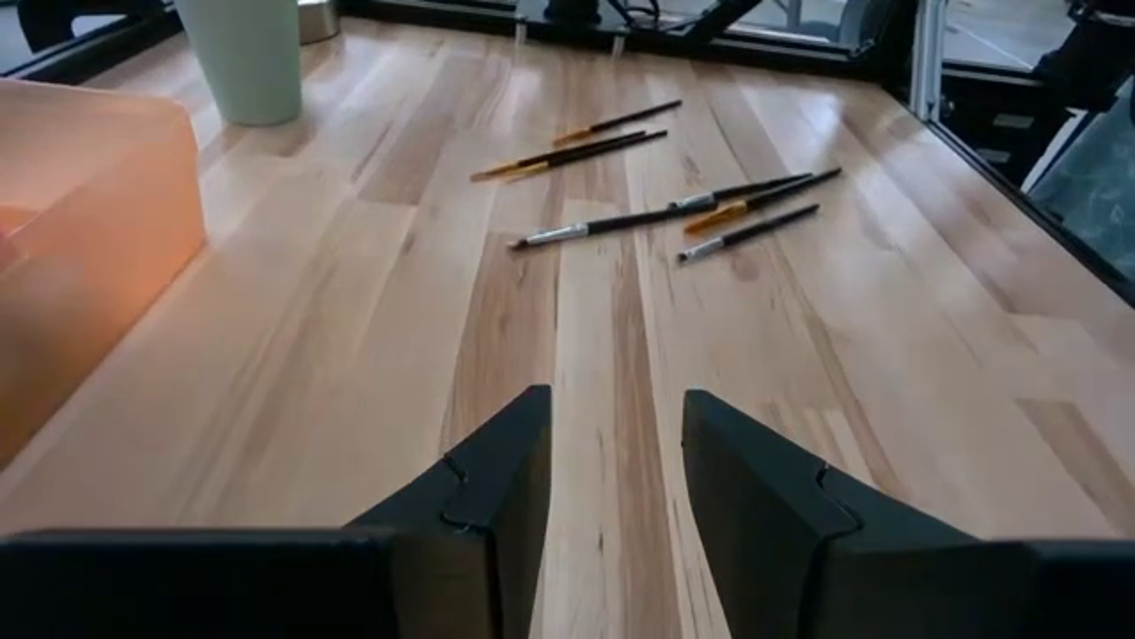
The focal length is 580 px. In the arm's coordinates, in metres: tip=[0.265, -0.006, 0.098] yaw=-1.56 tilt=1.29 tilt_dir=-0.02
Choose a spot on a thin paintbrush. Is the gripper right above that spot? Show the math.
Thin paintbrush: at (621, 121)
Going straight down, the gripper lands: below the image
Gap right in the image ≈ 0.040 m
Gap up in the image ≈ 0.423 m
Image right, in the arm's axes = (cos(yaw), sin(yaw)) = (cos(-1.56), sin(-1.56)) = (0.011, -1.000)
Image up, in the arm's axes = (-sin(yaw), cos(yaw)) = (1.000, 0.011)
Move = gap right · image right + gap up · image up = 0.040 · (0.011, -1.000) + 0.423 · (1.000, 0.011) = (0.423, -0.035) m
New position = tip + move = (0.265, -0.006) + (0.423, -0.035) = (0.688, -0.041) m
Distance to move = √(0.423² + (-0.035)²) = 0.424 m
Lined up (within 0.02 m)? 0.424 ≥ 0.02, so no
